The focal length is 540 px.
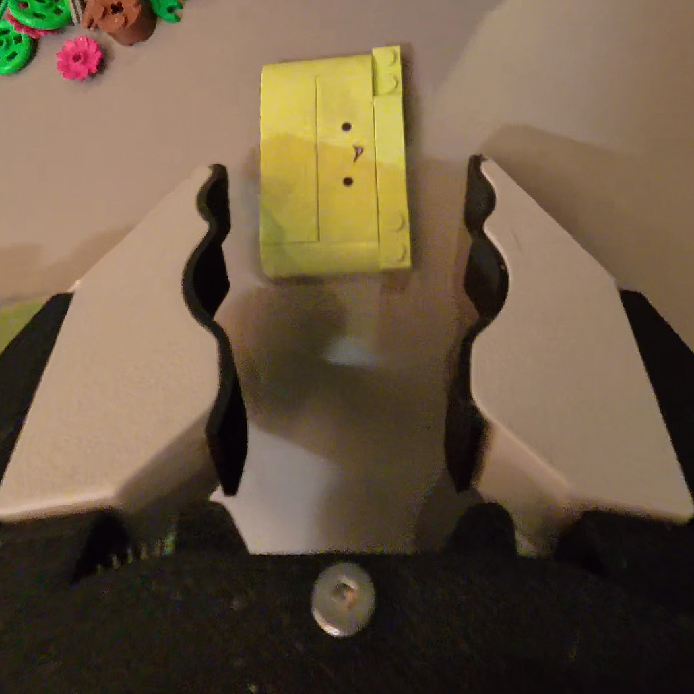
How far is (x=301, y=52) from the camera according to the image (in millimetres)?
150

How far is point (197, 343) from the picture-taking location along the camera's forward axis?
0.084m

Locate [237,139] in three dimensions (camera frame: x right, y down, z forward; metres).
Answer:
(-0.034, -0.064, 0.154)

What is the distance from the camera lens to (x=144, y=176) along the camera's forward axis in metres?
0.159

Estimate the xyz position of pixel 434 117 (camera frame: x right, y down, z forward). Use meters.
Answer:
(0.025, -0.067, 0.145)

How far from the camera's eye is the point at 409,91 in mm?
146

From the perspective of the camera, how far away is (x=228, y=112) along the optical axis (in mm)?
154

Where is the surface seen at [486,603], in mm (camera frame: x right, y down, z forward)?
(13, 22, 56)

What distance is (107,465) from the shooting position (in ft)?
0.231

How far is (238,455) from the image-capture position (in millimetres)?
84

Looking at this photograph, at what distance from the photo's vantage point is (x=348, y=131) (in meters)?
0.139

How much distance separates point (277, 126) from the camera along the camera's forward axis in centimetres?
14.3
